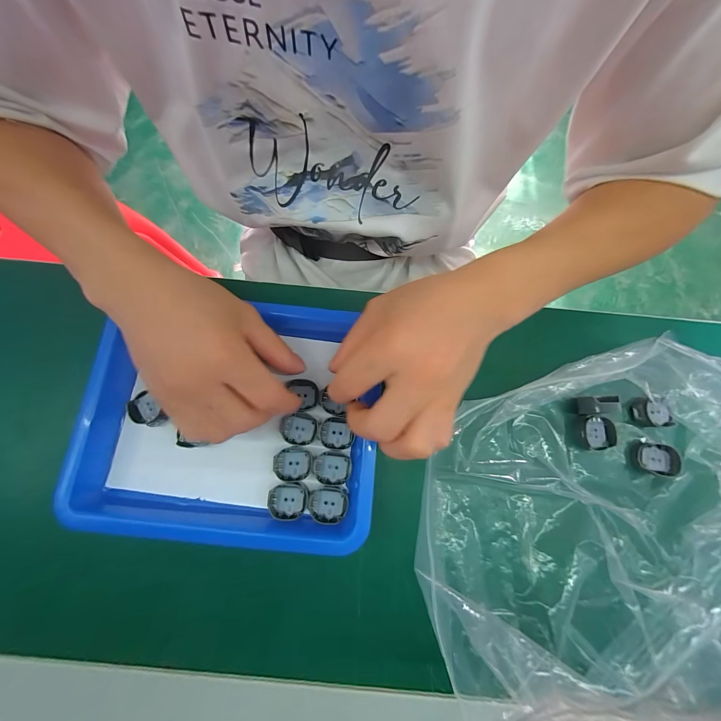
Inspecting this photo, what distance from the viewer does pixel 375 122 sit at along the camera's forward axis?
0.672 ft

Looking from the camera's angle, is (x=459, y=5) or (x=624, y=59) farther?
(x=624, y=59)

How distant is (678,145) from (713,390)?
0.17 meters

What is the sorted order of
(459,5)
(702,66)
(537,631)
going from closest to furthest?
(459,5), (702,66), (537,631)

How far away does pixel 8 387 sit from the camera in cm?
29.0

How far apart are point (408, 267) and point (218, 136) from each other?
0.731 feet

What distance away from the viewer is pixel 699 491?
23.1 cm

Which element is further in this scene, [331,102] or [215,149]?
[215,149]

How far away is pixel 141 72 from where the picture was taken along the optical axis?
224 millimetres

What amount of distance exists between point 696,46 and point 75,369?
0.56 m

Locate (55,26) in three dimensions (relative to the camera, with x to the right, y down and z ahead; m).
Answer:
(-0.194, -0.212, 0.194)

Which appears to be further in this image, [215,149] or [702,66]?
[215,149]

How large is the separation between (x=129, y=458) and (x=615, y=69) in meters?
0.43

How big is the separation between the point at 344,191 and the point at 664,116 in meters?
0.21

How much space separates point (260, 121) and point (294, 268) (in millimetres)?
173

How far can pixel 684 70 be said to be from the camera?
170 mm

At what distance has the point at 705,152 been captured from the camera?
7.53 inches

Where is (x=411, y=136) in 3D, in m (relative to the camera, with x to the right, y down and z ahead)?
(0.034, -0.152, 0.206)

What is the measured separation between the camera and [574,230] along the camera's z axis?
210mm

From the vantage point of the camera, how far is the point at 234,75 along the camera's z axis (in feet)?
0.63

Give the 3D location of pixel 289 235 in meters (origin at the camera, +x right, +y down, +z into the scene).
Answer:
(-0.083, -0.147, 0.358)

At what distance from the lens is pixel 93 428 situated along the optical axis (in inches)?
8.83

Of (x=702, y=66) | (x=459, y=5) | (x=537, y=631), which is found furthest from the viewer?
(x=537, y=631)
